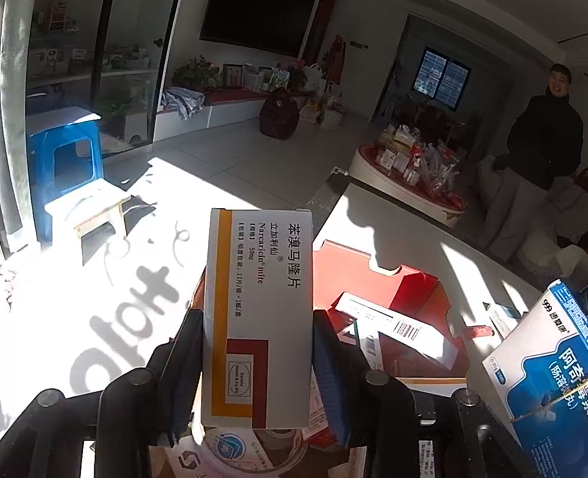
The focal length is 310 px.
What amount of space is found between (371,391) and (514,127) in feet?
7.221

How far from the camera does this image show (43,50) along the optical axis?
0.760m

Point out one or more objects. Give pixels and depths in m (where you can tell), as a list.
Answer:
- person (536, 160)
- red cardboard box (368, 272): 0.318 m
- low white stool (93, 211): 0.859 m
- white table (465, 252): 0.644 m
- white medicine box (261, 318): 0.107 m
- blue stool (67, 160): 1.052 m

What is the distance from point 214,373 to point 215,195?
59.07 inches

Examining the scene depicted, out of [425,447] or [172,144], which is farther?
[172,144]

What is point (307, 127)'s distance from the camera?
3.279 meters

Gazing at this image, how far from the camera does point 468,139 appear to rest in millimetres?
5278

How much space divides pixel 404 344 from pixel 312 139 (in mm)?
2896

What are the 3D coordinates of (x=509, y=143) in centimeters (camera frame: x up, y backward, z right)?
(59.2, -158.9, 141.1)

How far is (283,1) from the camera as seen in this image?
230.4cm

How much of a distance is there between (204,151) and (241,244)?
1971mm

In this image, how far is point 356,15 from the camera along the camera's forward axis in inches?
157.06

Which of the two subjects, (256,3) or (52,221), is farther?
(256,3)

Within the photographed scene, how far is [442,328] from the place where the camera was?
0.291m

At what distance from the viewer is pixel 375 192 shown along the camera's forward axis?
28.84 inches

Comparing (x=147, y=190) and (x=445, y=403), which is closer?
(x=445, y=403)

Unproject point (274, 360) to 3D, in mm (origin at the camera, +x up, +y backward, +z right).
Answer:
(-42, -102, -6)

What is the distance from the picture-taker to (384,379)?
3.00 inches
